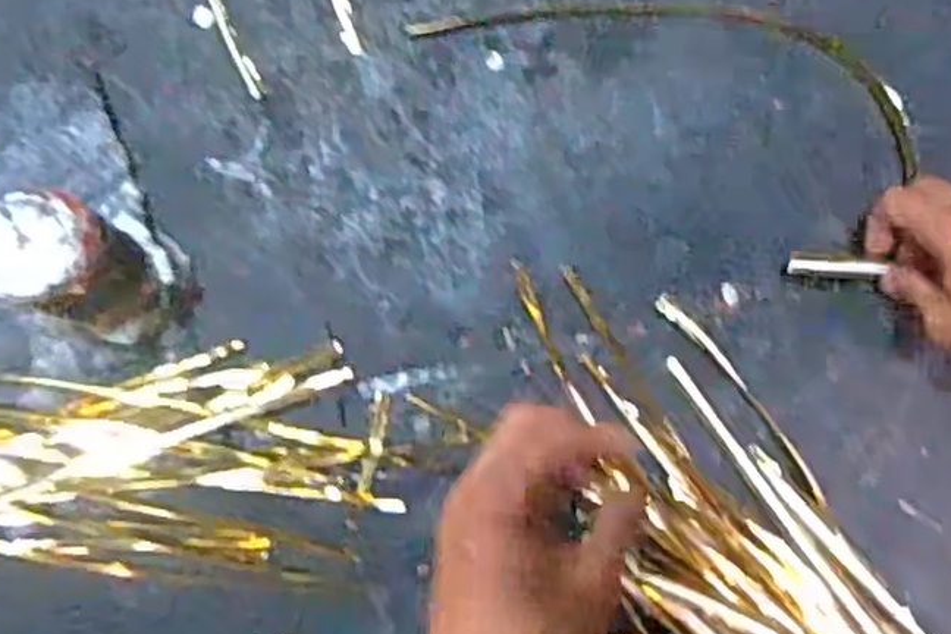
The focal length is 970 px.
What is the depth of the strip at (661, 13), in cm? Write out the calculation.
Edges: (411, 25), (918, 173)
Actual size ≈ 33.8 cm
Size in pixels = √((918 - 411)² + (173 - 25)²) = 528 px
Distance from the camera = focal length · actual size / size in pixels = 970 · 33.8 / 528 = 62.1 cm
